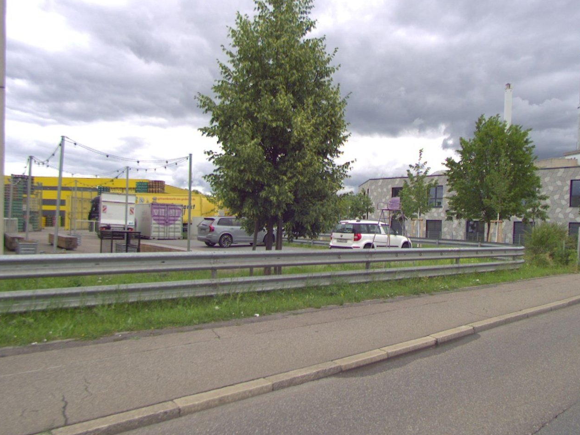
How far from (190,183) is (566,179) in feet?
137

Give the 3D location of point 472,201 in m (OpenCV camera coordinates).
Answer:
(11.59, -0.95, 29.11)

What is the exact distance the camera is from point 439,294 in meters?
9.66

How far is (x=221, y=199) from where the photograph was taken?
9.55 m

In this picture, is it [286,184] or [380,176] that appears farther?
[380,176]

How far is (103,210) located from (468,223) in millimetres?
37098

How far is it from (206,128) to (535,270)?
11347mm

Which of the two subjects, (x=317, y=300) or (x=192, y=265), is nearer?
(x=192, y=265)

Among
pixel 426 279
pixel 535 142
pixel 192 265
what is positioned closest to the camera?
pixel 192 265

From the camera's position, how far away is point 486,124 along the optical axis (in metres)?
29.3

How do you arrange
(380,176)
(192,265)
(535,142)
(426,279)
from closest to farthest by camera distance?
(192,265) → (426,279) → (535,142) → (380,176)

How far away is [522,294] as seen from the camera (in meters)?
10.1

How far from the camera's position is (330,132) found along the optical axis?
9913 mm

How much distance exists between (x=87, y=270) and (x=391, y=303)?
5.14 meters

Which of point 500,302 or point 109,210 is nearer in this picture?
point 500,302

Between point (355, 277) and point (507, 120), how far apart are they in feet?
74.3

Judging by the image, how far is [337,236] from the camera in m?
18.6

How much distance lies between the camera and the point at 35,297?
6061 mm

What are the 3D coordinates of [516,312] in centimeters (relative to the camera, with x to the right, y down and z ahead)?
(404, 162, 814)

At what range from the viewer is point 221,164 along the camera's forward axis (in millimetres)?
9603

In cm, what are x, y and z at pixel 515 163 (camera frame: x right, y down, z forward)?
(1354, -310, 2758)

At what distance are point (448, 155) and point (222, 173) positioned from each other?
2404 centimetres

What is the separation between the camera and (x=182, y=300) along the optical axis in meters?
7.27
